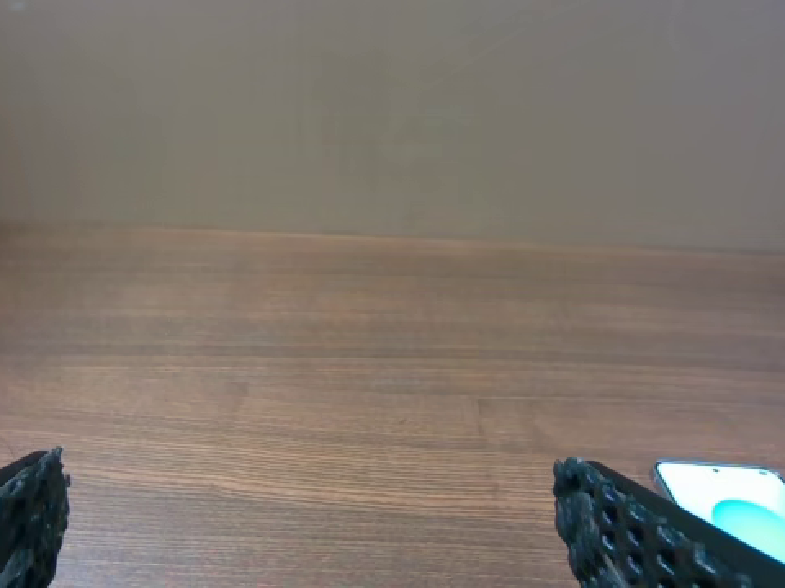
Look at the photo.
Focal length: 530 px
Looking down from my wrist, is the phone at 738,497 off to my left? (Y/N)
N

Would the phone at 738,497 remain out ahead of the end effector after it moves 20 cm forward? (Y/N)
N

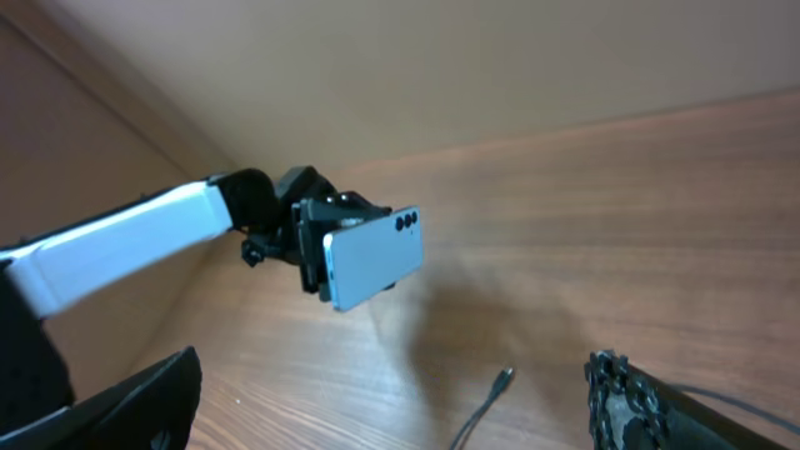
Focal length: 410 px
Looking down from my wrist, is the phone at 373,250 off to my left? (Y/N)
Y

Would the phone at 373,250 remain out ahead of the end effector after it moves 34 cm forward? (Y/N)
N

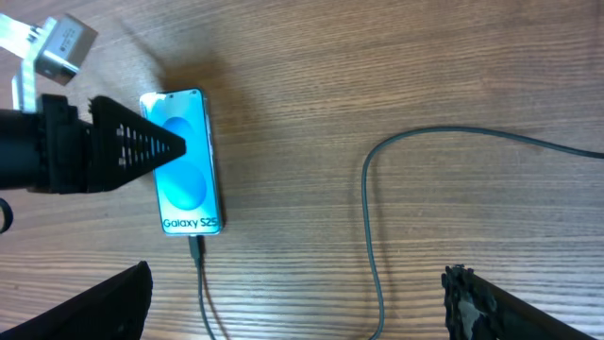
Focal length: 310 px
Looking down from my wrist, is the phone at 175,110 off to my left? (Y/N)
Y

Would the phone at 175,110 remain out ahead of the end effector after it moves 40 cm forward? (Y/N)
N

